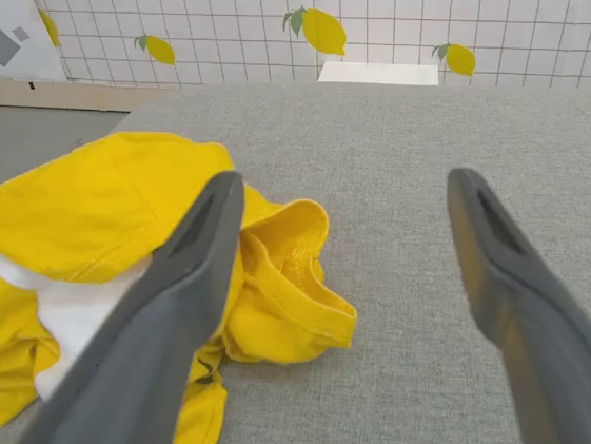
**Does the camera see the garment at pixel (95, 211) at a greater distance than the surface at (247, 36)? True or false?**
False.

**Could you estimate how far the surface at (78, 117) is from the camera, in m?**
1.177 metres.

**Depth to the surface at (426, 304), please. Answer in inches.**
10.7 inches.

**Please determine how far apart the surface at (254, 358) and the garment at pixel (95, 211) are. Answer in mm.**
99 millimetres.

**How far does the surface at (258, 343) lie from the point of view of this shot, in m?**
0.236 metres.

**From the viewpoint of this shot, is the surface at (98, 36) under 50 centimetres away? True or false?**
False.

